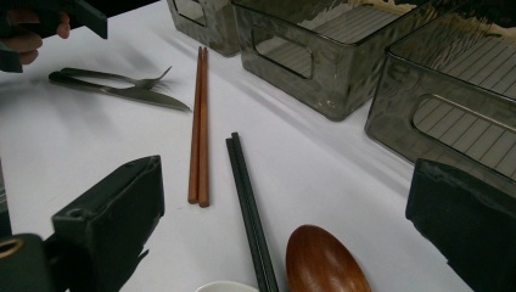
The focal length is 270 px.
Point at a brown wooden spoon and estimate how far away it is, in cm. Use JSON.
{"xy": [323, 269], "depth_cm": 14.5}
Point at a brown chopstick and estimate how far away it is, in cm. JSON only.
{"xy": [200, 183], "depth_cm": 20.7}
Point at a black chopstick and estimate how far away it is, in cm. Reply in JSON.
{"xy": [264, 270], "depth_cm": 15.6}
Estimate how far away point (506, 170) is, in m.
0.192
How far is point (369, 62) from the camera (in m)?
0.216
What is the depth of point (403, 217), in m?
0.177
